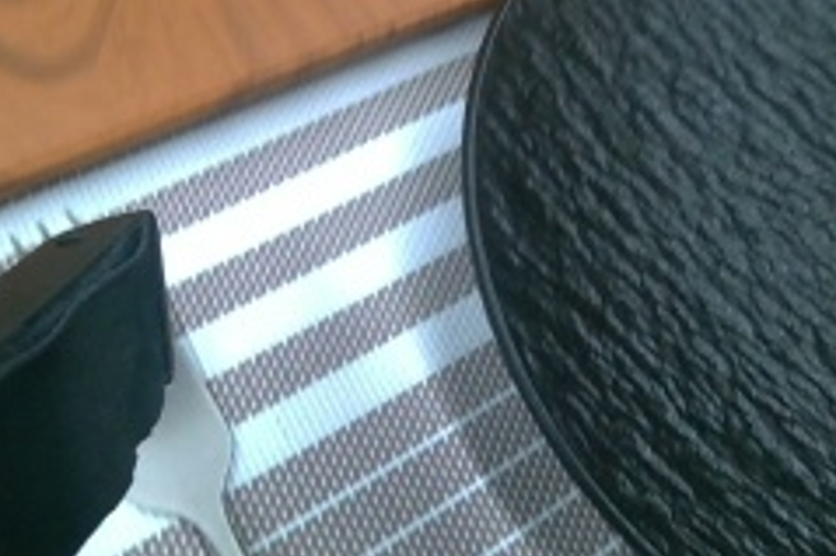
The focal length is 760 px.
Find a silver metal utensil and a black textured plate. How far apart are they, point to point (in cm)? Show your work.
Silver metal utensil: pixel (183, 470), depth ≈ 15.3 cm
Black textured plate: pixel (795, 57), depth ≈ 20.9 cm
Offset across the image ≈ 17.6 cm
Depth offset = 20.9 - 15.3 = 5.6 cm
Total distance = √(offset across the image² + depth offset²) = √(17.6² + 5.6²) = 18.5 cm
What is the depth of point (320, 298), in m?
0.172
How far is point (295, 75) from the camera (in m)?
0.189
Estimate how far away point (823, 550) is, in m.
0.153
